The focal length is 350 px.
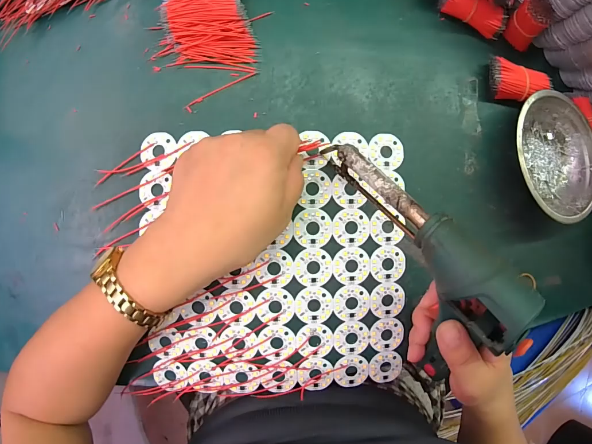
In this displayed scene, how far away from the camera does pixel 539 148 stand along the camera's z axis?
29.4 centimetres

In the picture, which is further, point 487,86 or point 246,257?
point 487,86

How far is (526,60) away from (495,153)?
0.139 m

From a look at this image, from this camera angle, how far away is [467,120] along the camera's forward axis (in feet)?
0.947

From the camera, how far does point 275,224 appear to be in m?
0.214

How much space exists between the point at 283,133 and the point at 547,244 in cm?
29.3

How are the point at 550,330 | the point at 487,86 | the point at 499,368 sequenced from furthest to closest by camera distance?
the point at 550,330, the point at 487,86, the point at 499,368

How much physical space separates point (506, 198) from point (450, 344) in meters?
0.178

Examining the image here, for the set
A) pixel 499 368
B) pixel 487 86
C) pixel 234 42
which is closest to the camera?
pixel 499 368

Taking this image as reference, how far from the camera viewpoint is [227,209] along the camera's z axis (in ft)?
0.648

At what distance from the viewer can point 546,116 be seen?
11.27 inches

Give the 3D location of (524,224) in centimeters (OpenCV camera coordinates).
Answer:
(22.5, 0.5, 29.8)

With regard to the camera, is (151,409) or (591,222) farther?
(151,409)

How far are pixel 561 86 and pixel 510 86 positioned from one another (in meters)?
0.123

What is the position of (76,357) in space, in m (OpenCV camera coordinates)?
(-0.150, 0.093, 0.193)

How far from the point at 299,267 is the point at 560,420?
6.031ft

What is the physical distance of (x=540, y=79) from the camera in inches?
10.36

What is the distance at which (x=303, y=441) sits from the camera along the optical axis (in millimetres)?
234

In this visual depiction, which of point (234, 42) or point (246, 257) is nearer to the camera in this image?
point (246, 257)

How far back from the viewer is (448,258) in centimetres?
18.5

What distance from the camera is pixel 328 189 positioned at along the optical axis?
27.7 cm

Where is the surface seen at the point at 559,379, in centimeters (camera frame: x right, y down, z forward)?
(81.6, 51.5, 80.1)

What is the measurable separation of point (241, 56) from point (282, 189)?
0.131 meters
